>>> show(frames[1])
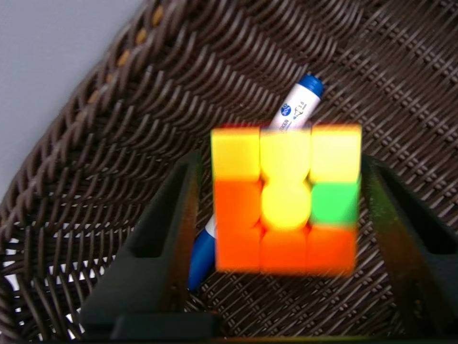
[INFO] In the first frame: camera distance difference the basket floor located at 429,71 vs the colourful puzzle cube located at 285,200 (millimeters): 22
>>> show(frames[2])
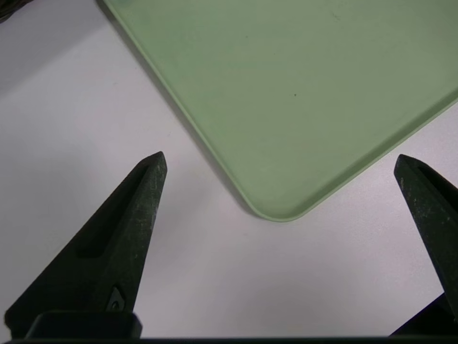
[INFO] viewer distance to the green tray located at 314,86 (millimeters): 265
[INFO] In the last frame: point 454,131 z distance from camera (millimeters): 266
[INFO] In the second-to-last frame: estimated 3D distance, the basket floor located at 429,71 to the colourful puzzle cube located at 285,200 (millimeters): 106
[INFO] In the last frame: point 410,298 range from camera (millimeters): 265
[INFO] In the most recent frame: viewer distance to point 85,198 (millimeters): 266
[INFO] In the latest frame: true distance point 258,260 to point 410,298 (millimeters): 146
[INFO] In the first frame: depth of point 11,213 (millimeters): 143
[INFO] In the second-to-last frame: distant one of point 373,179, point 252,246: point 252,246
